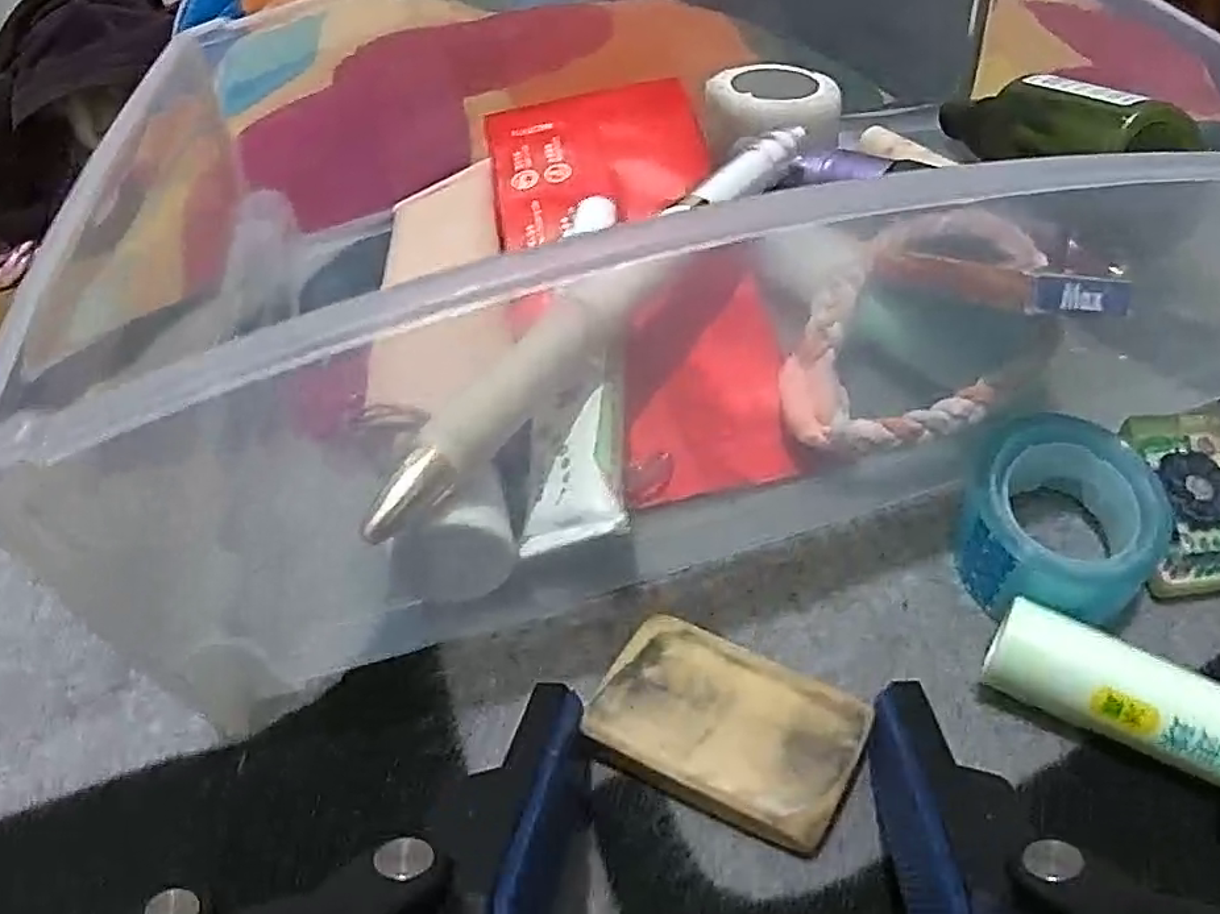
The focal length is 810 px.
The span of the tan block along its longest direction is 4.1 cm.
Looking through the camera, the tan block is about 11.3 cm away.
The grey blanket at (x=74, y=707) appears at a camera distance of 11.8 cm.
